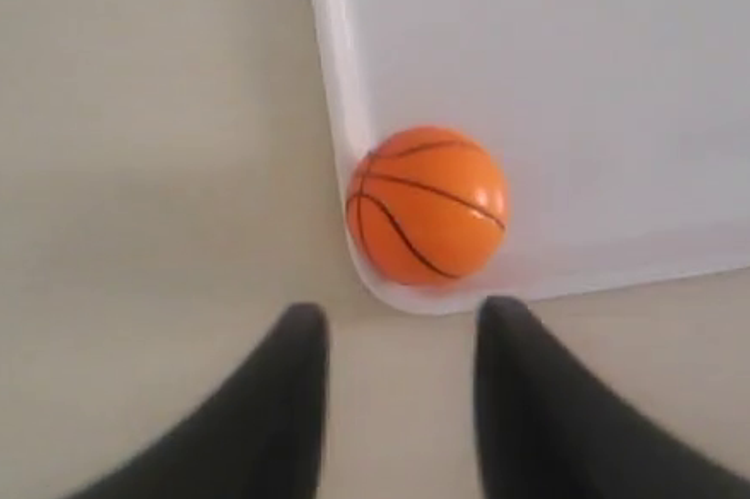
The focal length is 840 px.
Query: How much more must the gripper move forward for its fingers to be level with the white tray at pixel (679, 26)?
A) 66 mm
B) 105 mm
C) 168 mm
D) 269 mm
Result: D
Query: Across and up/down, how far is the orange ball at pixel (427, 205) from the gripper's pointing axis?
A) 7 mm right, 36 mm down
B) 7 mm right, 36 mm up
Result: A
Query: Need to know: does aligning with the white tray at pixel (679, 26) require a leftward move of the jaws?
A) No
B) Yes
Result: A
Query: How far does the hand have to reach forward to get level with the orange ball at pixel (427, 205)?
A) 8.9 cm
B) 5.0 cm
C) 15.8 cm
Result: C
